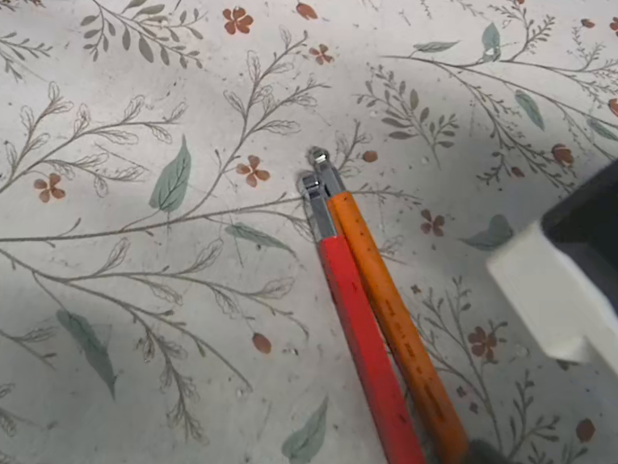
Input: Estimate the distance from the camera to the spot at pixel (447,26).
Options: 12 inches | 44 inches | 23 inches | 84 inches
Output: 12 inches
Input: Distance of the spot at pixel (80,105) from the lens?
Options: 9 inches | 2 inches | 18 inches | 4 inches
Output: 9 inches
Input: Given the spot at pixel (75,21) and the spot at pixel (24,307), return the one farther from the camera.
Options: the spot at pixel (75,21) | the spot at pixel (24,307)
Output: the spot at pixel (75,21)
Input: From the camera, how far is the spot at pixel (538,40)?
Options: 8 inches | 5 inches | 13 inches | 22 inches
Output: 13 inches
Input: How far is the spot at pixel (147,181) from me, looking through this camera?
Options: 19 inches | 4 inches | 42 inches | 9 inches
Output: 9 inches
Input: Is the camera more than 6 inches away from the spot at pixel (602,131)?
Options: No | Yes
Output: Yes
